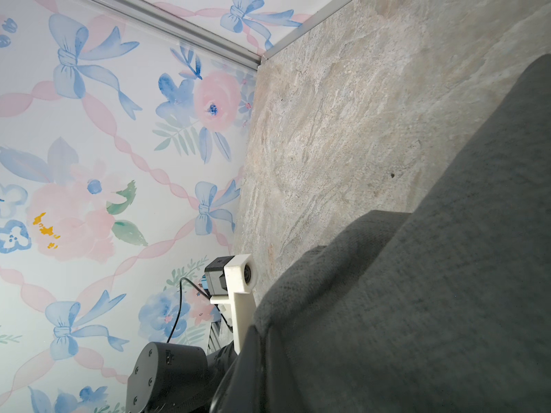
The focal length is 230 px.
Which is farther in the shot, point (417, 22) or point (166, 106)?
point (166, 106)

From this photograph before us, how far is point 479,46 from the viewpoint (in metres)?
0.197

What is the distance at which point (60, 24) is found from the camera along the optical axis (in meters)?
0.446

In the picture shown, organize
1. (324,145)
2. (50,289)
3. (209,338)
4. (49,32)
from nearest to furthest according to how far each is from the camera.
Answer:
1. (324,145)
2. (49,32)
3. (50,289)
4. (209,338)

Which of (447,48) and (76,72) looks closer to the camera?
(447,48)

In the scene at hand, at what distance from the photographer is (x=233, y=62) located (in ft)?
1.999

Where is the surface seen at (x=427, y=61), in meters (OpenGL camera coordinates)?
(0.146, 0.131, -0.230)

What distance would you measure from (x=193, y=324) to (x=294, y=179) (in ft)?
1.837

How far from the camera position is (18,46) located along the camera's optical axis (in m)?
0.422

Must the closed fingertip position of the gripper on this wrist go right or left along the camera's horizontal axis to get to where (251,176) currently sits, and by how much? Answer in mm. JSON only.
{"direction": "left", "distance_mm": 55}

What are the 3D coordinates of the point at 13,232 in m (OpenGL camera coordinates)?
(-0.546, -0.051, -0.458)

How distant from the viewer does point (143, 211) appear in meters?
0.575

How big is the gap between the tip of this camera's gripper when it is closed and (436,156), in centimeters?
21.2

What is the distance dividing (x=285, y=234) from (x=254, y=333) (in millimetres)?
322

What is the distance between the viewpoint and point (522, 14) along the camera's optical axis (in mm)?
178

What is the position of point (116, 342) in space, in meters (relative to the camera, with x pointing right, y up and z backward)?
(-0.422, -0.339, -0.598)

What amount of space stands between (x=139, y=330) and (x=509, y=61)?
0.817 m

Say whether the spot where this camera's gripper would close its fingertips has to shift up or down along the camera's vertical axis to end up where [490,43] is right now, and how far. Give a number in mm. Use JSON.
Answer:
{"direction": "up", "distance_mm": 171}

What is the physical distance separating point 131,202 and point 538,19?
674mm

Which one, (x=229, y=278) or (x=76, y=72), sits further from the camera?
(x=76, y=72)

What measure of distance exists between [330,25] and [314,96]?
0.100m

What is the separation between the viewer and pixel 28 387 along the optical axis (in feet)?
1.695

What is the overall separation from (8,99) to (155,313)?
1.786ft

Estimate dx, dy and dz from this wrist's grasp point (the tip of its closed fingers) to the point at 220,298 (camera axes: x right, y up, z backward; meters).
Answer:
(-0.054, -0.037, -0.141)

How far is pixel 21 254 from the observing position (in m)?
0.470

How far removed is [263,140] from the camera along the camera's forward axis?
0.518 metres

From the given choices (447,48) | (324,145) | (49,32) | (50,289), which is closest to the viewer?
(447,48)
